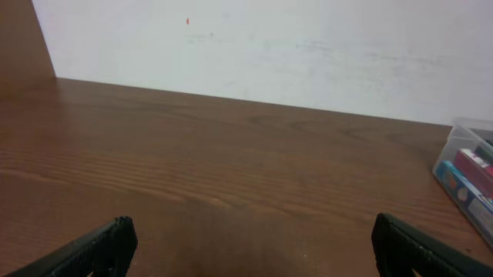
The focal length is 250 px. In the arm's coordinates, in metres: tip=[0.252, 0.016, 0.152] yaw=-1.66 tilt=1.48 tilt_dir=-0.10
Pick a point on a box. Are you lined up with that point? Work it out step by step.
Box: at (463, 168)
Going straight down, the gripper lands: below the image
Gap right in the image ≈ 0.336 m
Gap up in the image ≈ 0.230 m
Image right, in the arm's axes = (cos(yaw), sin(yaw)) = (cos(-1.66), sin(-1.66)) = (-0.089, -0.996)
Image up, in the arm's axes = (-sin(yaw), cos(yaw)) = (0.996, -0.089)
Move = gap right × image right + gap up × image up = 0.336 × (-0.089, -0.996) + 0.230 × (0.996, -0.089) = (0.199, -0.355) m
Target = tip + move = (0.252, 0.016) + (0.199, -0.355) = (0.451, -0.339) m
Length of the move = √(0.199² + (-0.355)²) = 0.407 m
Lined up (within 0.02 m)? 0.407 ≥ 0.02, so no
